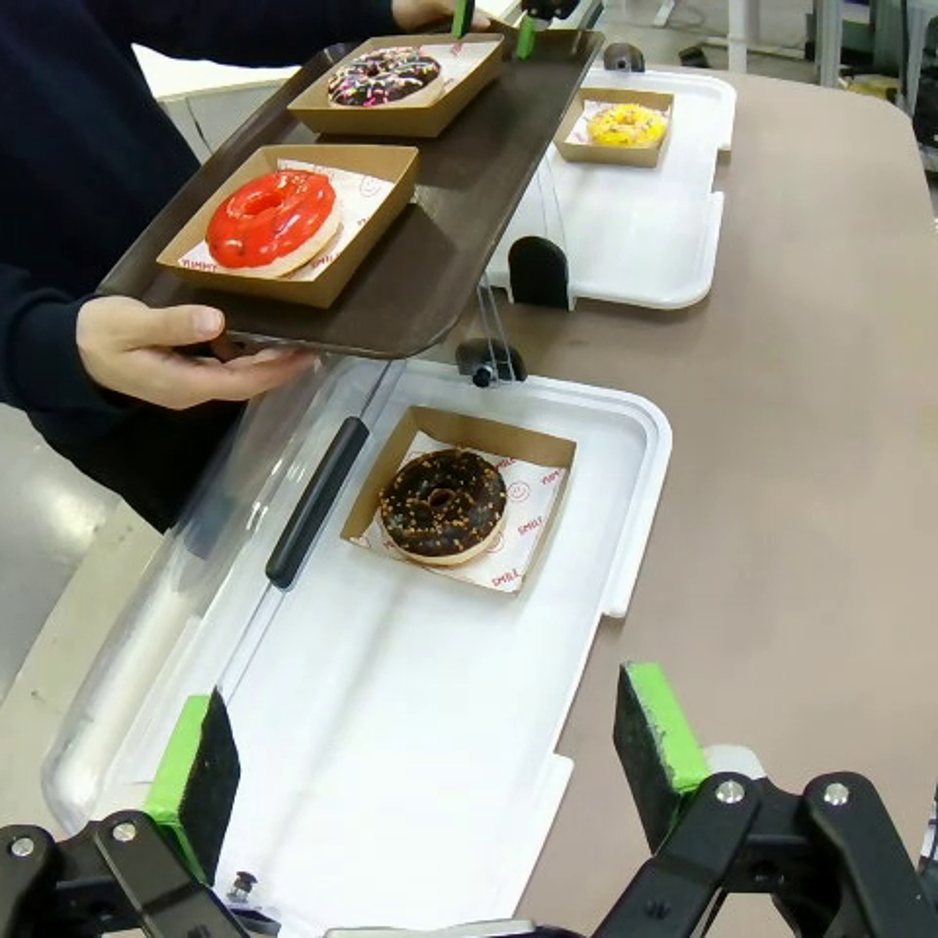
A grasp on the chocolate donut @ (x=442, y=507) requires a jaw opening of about 9 centimeters.
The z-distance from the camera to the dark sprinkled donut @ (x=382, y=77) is 49 centimeters.
